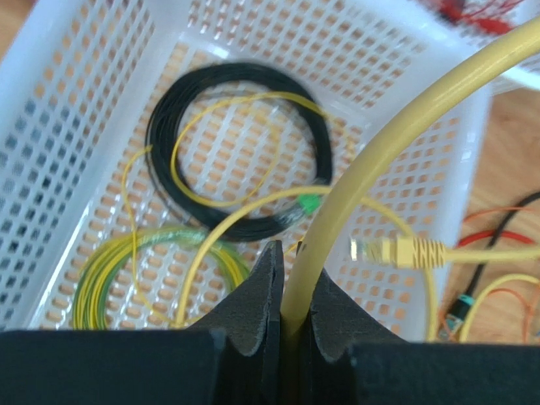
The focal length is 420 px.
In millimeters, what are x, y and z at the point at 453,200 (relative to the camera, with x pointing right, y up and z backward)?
(115, 1, -258)

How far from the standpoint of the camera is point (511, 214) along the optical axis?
1.244 ft

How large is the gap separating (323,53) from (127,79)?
0.147 metres

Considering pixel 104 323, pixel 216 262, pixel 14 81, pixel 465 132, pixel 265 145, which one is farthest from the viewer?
pixel 265 145

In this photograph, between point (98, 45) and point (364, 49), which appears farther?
point (364, 49)

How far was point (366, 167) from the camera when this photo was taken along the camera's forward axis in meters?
0.083

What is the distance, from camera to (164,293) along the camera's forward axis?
31.2cm

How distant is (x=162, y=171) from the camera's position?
311 mm

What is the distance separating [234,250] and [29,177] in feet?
0.468

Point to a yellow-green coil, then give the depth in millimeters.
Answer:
(154, 265), 312 millimeters

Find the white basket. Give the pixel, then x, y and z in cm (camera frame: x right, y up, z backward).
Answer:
(46, 148), at (-13.1, 3.2, -25.6)

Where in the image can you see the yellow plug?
(404,252)

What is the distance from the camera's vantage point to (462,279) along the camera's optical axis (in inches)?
14.52

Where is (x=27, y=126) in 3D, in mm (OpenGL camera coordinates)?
(-130, 41, -233)

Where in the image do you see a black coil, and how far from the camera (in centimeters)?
[237, 158], 33.7 centimeters

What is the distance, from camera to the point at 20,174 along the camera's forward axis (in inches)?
9.47

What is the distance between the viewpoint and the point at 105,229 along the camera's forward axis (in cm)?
30.8

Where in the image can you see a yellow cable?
(419, 128)

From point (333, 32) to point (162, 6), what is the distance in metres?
0.126

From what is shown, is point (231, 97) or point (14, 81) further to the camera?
point (231, 97)

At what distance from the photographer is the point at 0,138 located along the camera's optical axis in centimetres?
21.8

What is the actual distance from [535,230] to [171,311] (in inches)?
13.40
